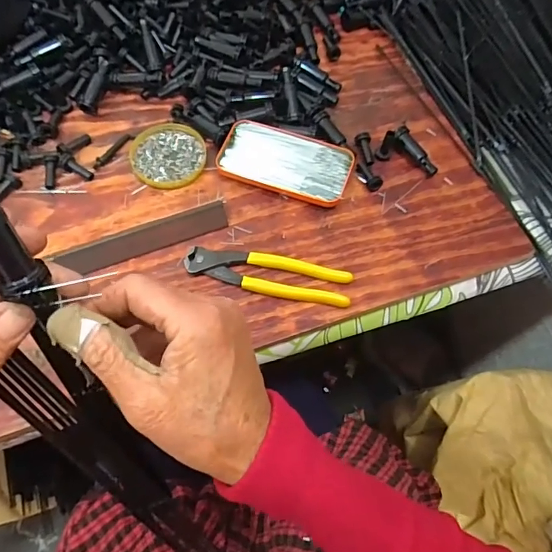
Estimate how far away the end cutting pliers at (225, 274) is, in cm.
46.9
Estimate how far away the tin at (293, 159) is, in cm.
52.0
